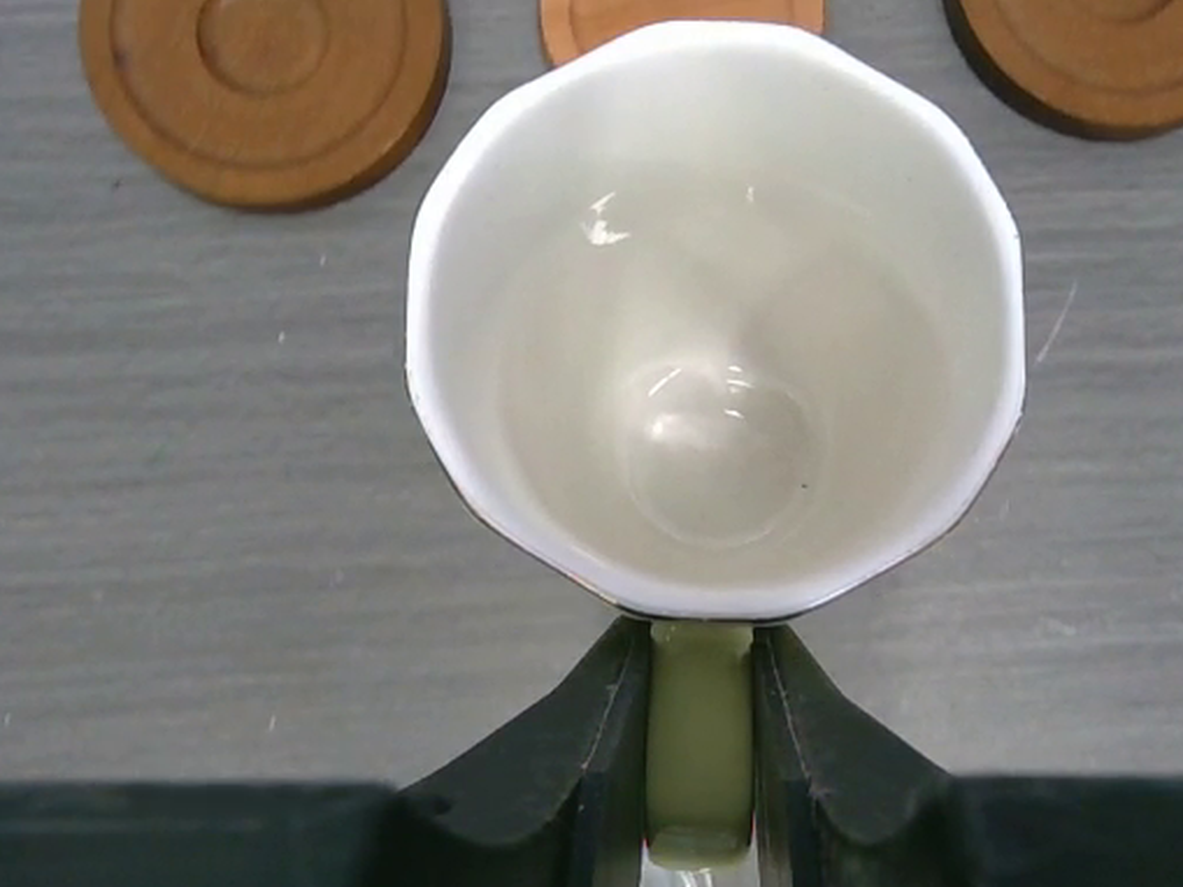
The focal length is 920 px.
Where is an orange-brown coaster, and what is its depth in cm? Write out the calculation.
Location: (270, 82)
Edge pixels: (91, 84), (442, 84)
Apparent span = 442 - 91 = 351 px
Actual span: about 10.5 cm
Distance = focal length * actual span / apparent span = 920 * 10.5 / 351 = 27.5 cm
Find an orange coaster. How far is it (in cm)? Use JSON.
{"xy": [596, 1], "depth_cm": 28.3}
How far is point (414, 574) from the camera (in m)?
0.279
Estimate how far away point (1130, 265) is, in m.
0.289
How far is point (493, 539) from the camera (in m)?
0.280
